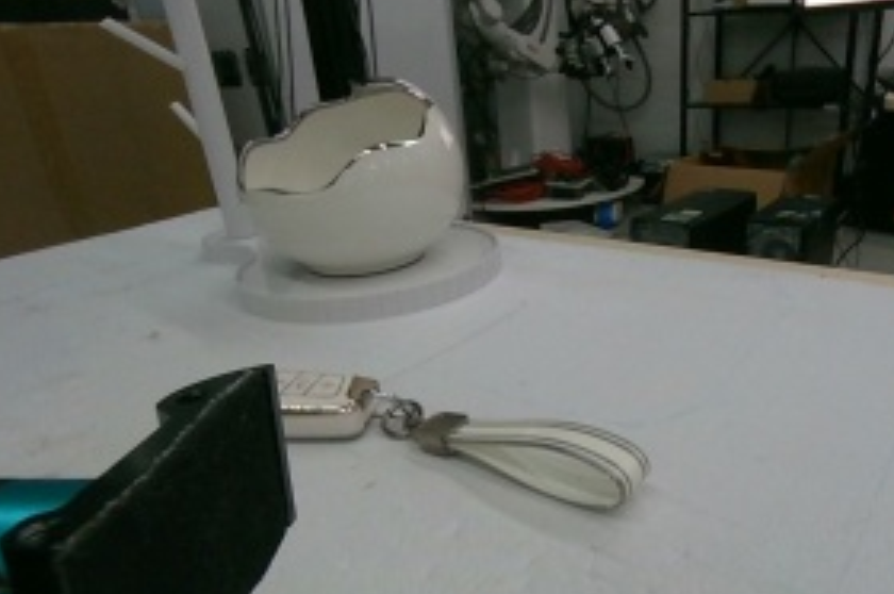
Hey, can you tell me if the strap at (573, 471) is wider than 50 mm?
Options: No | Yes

No

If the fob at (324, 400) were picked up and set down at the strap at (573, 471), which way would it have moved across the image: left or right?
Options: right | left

right

